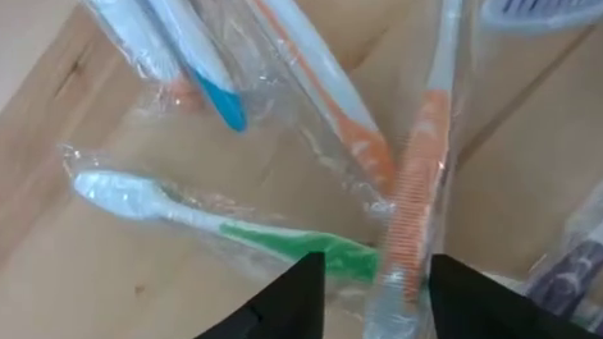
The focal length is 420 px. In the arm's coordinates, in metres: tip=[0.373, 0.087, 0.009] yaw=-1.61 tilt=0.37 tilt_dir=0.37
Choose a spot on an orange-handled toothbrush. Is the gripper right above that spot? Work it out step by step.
Orange-handled toothbrush: pixel (406, 210)
Going straight down, the gripper lands at: (380, 267)
Offset right in the image ≈ 0.007 m
Offset up in the image ≈ 0.015 m
Image right, in the arm's axes = (cos(yaw), sin(yaw)) = (cos(-1.61), sin(-1.61)) = (-0.039, -0.999)
Image up, in the arm's axes = (-sin(yaw), cos(yaw)) = (0.999, -0.039)
Move = offset right × image right + offset up × image up = 0.007 × (-0.039, -0.999) + 0.015 × (0.999, -0.039) = (0.015, -0.008) m
Target = tip + move = (0.373, 0.087) + (0.015, -0.008) = (0.388, 0.079) m
Distance to move = √(0.015² + (-0.008)²) = 0.017 m
Lined up (within 0.02 m)? 0.017 < 0.02, so yes
